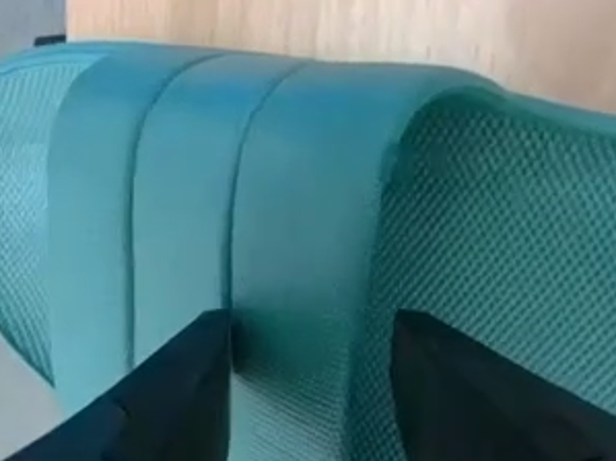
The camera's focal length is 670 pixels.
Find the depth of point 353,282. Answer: About 10.2 cm.
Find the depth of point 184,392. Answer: About 7.3 cm.
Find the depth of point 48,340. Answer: About 14.7 cm.
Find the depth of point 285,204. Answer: About 10.5 cm.
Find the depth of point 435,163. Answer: About 12.3 cm.
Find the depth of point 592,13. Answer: About 13.7 cm.
